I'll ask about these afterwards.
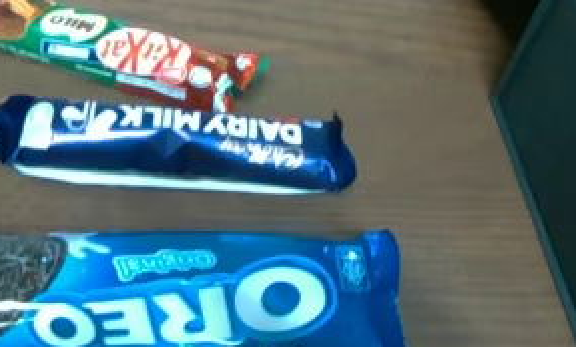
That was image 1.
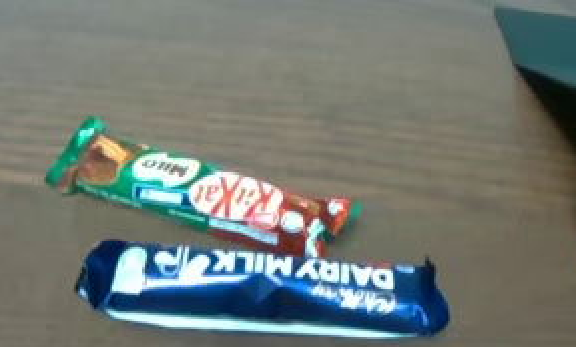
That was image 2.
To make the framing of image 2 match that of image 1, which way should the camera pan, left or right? right
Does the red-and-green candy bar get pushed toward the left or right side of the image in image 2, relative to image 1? right
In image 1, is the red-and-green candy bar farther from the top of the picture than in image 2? no
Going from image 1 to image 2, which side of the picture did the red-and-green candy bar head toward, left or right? right
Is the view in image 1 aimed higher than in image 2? no
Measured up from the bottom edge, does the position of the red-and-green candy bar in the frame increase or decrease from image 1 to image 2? decrease
